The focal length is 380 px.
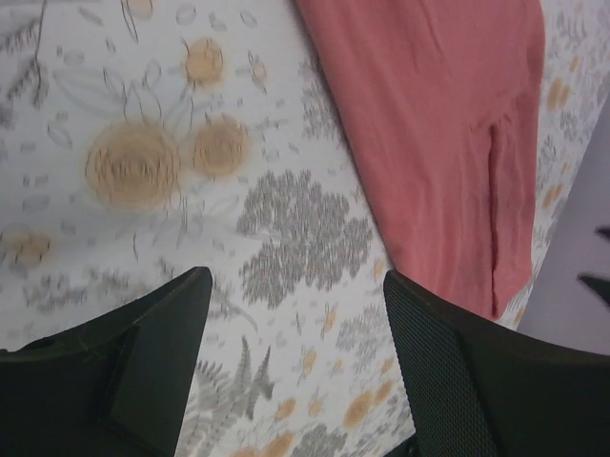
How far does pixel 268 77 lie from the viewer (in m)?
0.187

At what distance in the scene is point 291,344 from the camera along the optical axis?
0.269 meters

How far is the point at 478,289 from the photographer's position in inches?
18.85

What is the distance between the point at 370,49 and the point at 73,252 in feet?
0.622

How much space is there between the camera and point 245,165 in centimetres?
19.5

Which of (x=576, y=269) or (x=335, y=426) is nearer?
(x=335, y=426)

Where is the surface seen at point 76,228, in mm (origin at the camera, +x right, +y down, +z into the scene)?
(-91, -2, 152)

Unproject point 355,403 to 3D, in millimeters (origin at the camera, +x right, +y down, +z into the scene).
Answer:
(58, 169, 367)

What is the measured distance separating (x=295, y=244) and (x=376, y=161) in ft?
0.261

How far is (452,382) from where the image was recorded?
0.083 metres

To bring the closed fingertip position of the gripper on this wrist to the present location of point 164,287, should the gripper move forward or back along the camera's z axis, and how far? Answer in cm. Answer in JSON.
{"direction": "back", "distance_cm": 3.1}

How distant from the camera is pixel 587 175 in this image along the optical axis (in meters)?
0.636

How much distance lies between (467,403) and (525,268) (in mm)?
590

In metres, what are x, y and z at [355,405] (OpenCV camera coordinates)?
(0.057, 0.171, 0.367)

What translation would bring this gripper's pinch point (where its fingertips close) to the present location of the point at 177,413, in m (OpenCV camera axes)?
(-0.035, 0.038, -0.036)

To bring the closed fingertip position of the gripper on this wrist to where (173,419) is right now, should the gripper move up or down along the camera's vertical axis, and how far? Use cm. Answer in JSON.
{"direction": "down", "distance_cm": 3.8}

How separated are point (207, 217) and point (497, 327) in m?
0.142

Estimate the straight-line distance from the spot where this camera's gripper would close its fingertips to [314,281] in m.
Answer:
0.115

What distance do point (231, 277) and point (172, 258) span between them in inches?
1.57

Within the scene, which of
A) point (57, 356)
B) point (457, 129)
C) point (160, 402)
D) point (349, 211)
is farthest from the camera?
point (457, 129)

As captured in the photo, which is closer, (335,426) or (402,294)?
(402,294)

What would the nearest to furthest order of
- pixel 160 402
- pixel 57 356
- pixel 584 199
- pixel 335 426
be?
pixel 57 356
pixel 160 402
pixel 335 426
pixel 584 199

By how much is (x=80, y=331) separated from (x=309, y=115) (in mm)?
166

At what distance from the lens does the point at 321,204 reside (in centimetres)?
24.2

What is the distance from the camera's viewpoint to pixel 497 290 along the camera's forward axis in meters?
0.530

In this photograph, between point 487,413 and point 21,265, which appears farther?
point 21,265

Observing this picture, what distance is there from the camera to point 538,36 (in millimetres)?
345
